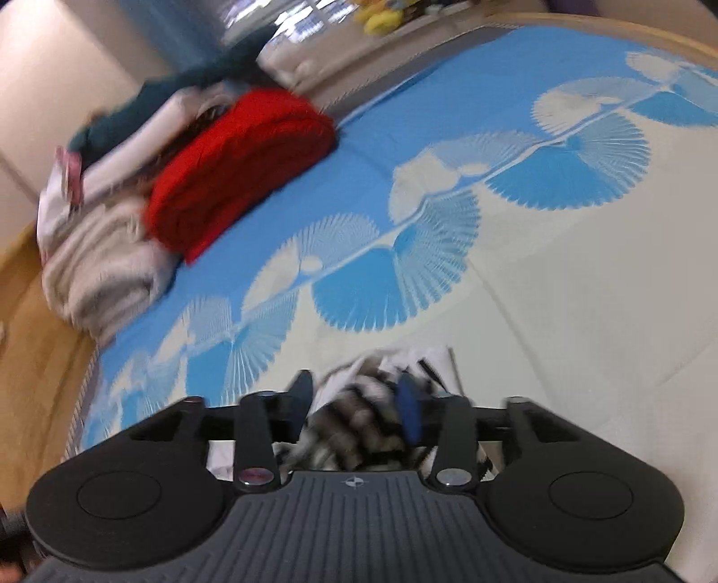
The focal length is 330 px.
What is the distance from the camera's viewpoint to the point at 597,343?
0.220 m

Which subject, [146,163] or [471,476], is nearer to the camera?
[471,476]

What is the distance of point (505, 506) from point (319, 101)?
1.361m

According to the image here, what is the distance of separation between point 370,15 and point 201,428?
1517 millimetres

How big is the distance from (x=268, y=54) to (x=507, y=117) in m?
1.050

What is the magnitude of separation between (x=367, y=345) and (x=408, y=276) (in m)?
0.097

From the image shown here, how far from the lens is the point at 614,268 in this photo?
0.242 meters

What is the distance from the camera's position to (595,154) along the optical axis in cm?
32.5

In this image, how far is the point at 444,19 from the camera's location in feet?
3.056

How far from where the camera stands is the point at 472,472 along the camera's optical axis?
0.190 ft

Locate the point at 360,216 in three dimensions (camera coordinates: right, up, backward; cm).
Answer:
(0.9, 14.0, -54.2)

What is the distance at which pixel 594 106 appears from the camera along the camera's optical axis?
371 millimetres

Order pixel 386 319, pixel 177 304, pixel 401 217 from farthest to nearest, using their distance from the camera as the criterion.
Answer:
pixel 177 304
pixel 401 217
pixel 386 319

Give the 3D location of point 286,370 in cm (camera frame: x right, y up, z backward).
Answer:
(-8.8, -8.9, -42.3)

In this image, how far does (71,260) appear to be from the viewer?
84.1 centimetres

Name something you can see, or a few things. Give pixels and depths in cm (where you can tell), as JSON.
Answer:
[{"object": "folded red knit", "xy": [238, 166], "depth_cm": 76.1}, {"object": "bedspread", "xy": [561, 292], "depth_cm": 26.6}, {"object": "striped garment", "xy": [359, 404]}]

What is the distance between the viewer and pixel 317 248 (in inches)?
21.90

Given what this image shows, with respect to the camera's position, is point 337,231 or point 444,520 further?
point 337,231
